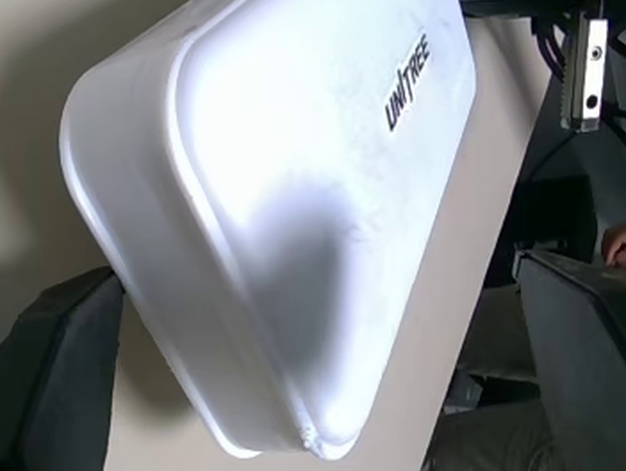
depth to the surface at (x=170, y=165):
0.10 m
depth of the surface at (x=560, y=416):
0.11 m
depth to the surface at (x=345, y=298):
0.14 m
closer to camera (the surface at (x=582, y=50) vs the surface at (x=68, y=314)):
the surface at (x=68, y=314)
